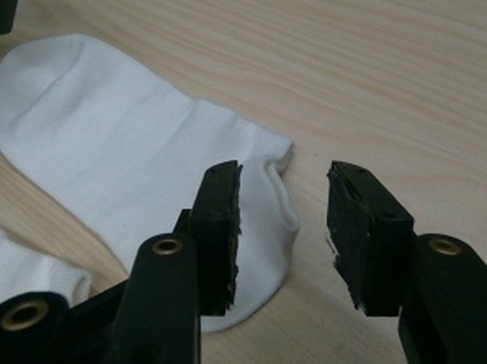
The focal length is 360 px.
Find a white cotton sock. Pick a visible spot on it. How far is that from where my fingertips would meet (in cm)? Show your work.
Where the fingertips would meet: at (280, 195), depth ≈ 11.2 cm
White cotton sock: at (115, 141), depth ≈ 17.8 cm
Ahead = object depth - fingertip depth = 17.8 - 11.2 = 6.6 cm
Right of the fingertips ≈ -7.8 cm
Down from the fingertips ≈ -2.2 cm
Distance = √(ahead² + right² + down²) = √(6.6² + (-7.8)² + (-2.2)²) = 10.5 cm
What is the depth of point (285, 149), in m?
0.164
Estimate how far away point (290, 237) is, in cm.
14.8
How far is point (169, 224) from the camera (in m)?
0.154
